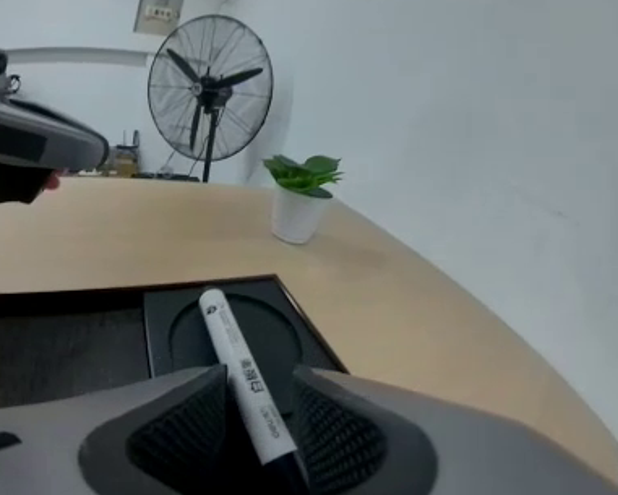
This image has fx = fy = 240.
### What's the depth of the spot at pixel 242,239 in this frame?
40.3 cm.

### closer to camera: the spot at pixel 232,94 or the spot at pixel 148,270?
The spot at pixel 148,270 is in front.

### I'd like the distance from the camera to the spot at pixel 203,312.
Around 13.5 cm.

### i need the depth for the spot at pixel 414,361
Maybe 27.3 cm.

